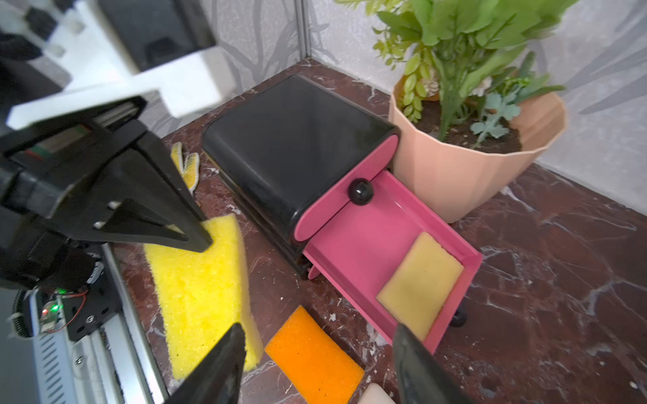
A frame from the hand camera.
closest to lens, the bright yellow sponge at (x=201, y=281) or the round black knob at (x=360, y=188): the bright yellow sponge
